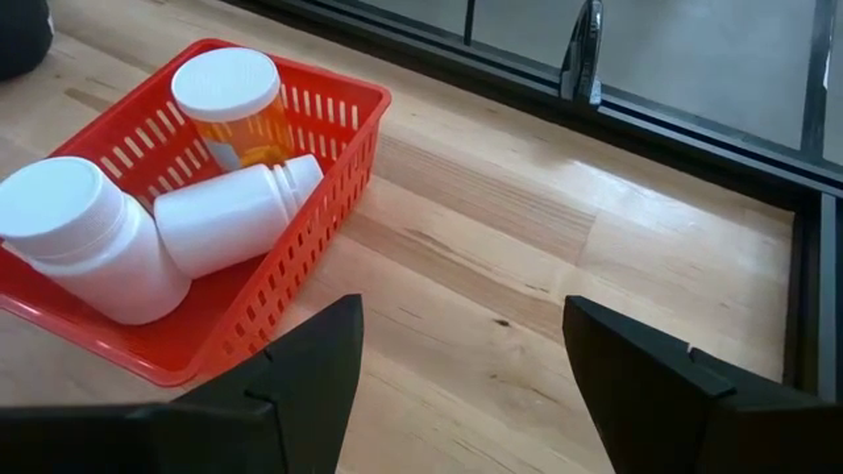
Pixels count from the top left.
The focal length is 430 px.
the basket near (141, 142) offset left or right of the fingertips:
14.6 centimeters left
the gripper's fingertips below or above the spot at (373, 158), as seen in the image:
below
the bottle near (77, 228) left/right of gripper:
left
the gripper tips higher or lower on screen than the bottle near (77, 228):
lower
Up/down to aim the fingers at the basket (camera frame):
up
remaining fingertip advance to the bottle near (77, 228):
3.7 centimeters
